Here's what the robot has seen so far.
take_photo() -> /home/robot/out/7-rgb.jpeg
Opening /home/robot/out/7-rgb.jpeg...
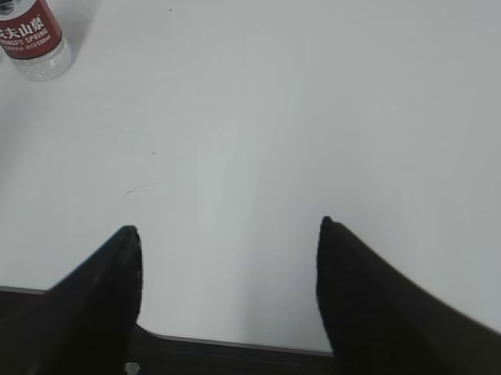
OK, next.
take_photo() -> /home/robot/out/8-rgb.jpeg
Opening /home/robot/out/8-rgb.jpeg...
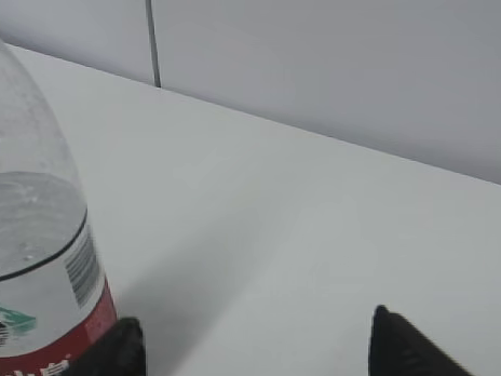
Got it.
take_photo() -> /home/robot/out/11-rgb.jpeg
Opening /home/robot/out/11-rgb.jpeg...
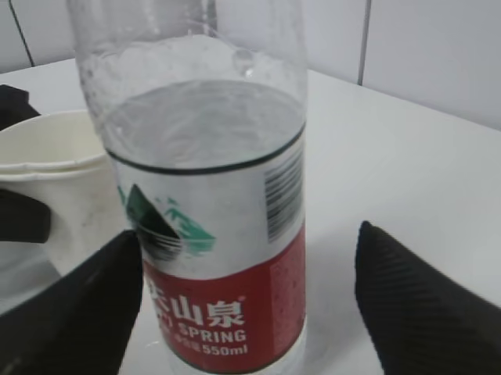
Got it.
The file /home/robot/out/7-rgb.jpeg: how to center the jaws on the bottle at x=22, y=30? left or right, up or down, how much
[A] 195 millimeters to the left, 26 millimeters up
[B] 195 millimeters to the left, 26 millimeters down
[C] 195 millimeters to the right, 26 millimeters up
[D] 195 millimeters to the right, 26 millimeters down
A
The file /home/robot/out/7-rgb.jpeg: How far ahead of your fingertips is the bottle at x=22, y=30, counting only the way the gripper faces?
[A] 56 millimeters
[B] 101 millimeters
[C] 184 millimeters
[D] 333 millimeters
D
